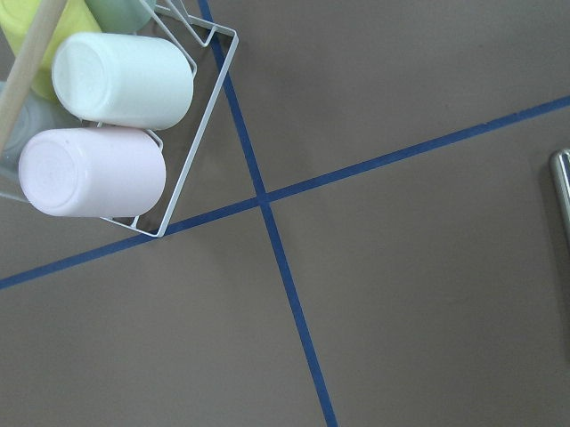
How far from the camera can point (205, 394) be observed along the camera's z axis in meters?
0.41

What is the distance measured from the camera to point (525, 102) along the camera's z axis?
1.352 feet

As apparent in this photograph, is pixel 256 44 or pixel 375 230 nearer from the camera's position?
pixel 375 230

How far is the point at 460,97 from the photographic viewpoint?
417 millimetres

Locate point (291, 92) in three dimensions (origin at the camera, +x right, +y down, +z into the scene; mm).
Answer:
(6, -129, 430)

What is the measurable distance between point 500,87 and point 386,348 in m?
0.28

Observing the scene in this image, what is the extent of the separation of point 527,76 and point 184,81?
335mm

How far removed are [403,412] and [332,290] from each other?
13.1 cm

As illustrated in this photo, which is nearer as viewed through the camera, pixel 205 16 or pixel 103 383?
pixel 103 383

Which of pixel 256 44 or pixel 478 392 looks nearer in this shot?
pixel 478 392

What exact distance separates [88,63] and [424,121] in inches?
12.05

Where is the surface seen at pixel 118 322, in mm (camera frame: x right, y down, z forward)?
(-169, 108, 420)

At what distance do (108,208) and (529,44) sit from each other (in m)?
0.43

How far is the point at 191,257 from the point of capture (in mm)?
421

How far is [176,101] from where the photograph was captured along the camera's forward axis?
335 mm

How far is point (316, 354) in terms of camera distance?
404 millimetres

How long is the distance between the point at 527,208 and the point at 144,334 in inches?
15.68

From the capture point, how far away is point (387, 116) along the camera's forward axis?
16.56 inches

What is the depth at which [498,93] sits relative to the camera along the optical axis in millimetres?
415

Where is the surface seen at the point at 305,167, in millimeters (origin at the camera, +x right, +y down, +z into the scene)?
(21, -49, 422)

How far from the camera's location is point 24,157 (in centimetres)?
27.6
